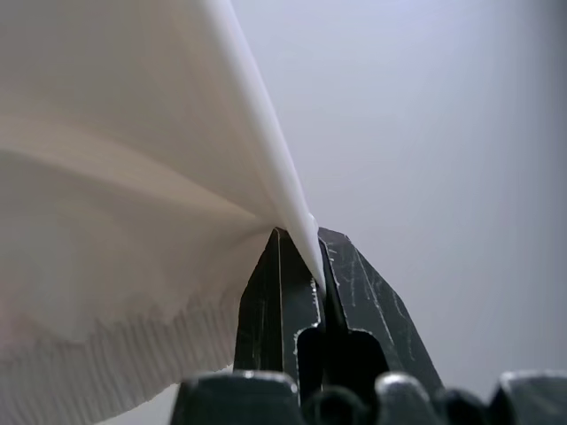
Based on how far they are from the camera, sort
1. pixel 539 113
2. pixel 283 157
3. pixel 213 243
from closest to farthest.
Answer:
pixel 283 157 < pixel 213 243 < pixel 539 113

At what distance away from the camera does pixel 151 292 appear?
10.2 centimetres

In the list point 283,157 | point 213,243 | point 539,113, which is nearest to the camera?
point 283,157

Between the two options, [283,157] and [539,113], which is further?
[539,113]

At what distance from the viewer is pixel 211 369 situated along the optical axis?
4.04 inches

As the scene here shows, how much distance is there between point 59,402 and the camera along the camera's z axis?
9.9 centimetres

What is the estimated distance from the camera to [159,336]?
0.102m

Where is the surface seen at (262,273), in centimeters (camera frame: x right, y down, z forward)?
(-0.3, 1.2, 6.9)

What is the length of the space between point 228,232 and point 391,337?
5.1 cm

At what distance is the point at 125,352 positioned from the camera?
102 millimetres

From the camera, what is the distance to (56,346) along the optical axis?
10.2cm

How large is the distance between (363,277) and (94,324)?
8.1 cm

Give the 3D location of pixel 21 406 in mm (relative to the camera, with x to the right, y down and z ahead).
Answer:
(-74, 56, 99)

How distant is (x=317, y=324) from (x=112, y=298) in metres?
0.063

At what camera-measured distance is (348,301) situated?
63 millimetres

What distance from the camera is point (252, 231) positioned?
9.0 centimetres

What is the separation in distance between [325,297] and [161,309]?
0.179ft

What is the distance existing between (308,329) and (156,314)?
5.6 cm

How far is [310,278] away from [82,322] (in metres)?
0.075

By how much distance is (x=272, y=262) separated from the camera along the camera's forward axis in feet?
0.228

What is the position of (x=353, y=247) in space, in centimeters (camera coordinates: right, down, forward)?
(1.6, 0.8, 7.7)

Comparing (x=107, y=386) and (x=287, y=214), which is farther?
(x=107, y=386)

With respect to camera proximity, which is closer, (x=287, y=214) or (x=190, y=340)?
(x=287, y=214)
